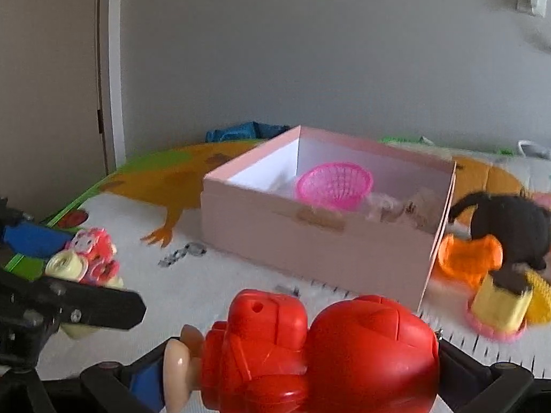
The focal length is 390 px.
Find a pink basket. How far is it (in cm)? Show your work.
Pixel: (333, 184)
Edges: (298, 179), (370, 190)
Size in pixels = sqrt((370 - 298)^2 + (190 - 179)^2) = 73 px
Actual size ≈ 8.0 cm
Distance = focal length * actual size / size in pixels = 390 * 8.0 / 73 = 42.7 cm
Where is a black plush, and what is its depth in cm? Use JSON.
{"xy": [520, 223], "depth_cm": 32.5}
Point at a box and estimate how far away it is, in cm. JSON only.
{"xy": [253, 216], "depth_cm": 31.2}
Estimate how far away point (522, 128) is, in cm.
99.3
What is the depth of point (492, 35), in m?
0.90
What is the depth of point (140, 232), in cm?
35.6
